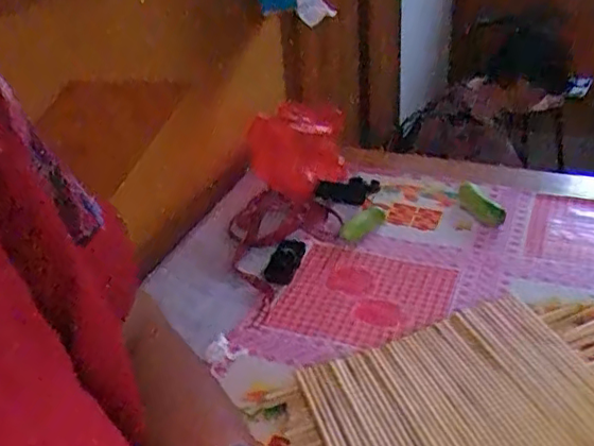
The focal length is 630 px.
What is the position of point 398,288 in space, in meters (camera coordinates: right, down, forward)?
(0.174, 0.112, 1.079)

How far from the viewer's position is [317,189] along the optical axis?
4.184 feet

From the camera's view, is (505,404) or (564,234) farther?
(564,234)

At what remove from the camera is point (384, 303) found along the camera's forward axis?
1.019 meters

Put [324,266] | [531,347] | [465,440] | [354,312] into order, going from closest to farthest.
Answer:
[465,440]
[531,347]
[354,312]
[324,266]

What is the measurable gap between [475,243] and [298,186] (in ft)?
1.232

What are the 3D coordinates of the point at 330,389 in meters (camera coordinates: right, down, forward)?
(0.047, 0.234, 0.885)

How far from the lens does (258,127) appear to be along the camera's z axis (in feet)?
4.170

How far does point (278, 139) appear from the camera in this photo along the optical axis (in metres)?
1.264

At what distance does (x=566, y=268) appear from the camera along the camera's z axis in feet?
3.450

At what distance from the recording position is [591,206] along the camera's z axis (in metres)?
1.134

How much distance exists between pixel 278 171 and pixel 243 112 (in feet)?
0.500

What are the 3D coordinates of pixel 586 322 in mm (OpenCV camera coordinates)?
(424, 145, 920)

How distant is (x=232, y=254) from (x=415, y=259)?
1.092ft

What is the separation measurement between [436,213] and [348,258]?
0.662 feet

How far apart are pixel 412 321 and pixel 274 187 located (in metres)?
0.445

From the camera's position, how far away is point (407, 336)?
0.948 meters

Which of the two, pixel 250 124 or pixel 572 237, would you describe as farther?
pixel 250 124

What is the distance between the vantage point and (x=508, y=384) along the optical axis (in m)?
0.836

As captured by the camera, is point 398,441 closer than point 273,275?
Yes

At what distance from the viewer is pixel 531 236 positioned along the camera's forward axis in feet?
3.606

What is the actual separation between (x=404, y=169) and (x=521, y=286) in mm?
451

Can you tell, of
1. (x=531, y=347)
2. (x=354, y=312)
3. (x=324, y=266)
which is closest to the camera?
(x=531, y=347)
